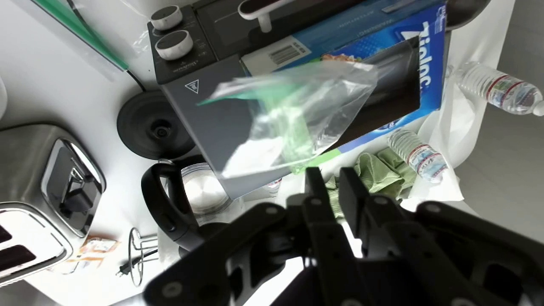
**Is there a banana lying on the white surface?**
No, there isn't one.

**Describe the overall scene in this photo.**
A dark robot gripper reaches over a cluttered white surface, with a clear plastic bag in front of a dark appliance. Around it are a silver toaster, a blue Ziploc box, clear plastic bottles, a wire whisk and a green cloth. A gray floor is visible off to the right.

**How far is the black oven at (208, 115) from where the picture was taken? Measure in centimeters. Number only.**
37.4

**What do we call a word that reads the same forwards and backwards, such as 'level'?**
It is called a palindrome.

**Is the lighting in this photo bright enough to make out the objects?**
Yes, it is well lit.

